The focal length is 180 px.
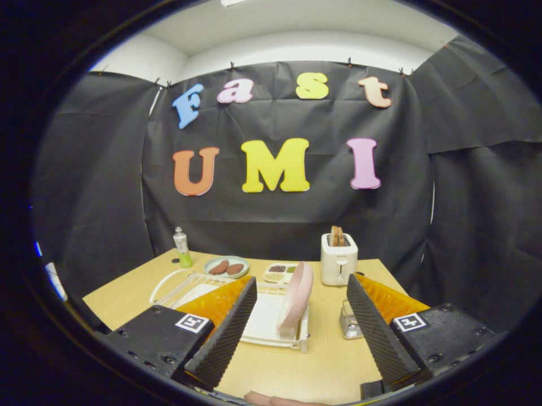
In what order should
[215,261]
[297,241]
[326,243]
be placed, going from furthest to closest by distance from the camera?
[297,241] → [215,261] → [326,243]

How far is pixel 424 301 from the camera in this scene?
0.604 metres

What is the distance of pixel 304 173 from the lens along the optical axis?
0.881m

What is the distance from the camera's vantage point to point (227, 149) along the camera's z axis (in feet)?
3.038

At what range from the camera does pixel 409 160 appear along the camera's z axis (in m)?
0.754

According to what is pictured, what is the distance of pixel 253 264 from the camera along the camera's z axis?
813mm

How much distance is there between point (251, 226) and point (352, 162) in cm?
63.9

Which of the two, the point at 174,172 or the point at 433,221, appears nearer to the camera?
the point at 433,221

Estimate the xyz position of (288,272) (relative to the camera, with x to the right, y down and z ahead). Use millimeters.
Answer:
(61, 322, 689)

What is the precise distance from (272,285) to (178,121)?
1174 mm

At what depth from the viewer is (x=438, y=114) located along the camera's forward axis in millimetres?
529

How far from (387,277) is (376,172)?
1.943ft

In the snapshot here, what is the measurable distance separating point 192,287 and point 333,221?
732 millimetres

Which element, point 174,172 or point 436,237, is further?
point 174,172

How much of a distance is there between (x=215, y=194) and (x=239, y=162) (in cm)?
23.7

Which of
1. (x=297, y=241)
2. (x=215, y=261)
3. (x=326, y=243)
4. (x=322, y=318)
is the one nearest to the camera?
(x=322, y=318)

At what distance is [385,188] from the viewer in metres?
0.810

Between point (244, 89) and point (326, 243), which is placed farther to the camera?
point (244, 89)

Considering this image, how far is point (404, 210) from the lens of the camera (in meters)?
0.782

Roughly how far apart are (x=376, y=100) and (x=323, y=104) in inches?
12.94

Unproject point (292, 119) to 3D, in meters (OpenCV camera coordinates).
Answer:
(0.092, -0.502, 0.858)

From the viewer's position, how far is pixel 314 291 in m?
0.560

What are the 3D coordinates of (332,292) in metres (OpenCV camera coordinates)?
(0.199, 0.361, 0.533)
